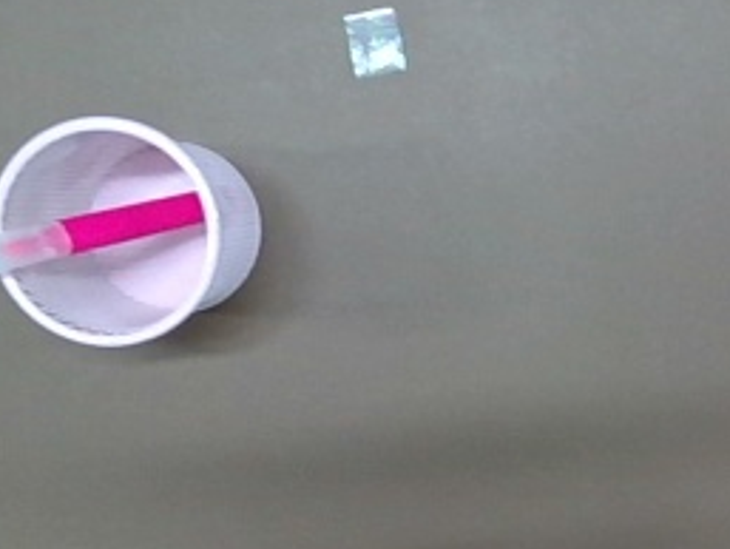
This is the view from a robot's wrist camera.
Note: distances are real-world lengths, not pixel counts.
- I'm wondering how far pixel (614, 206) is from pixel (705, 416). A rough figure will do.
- That's roughly 113 mm.
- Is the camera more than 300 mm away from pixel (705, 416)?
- yes
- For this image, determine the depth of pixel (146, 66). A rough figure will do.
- Its depth is about 541 mm.
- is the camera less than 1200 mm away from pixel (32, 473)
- yes
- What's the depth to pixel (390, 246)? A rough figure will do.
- About 535 mm.
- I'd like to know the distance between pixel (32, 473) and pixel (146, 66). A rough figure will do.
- Just about 204 mm.
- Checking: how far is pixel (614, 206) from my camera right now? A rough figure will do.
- Pixel (614, 206) sits about 522 mm away.
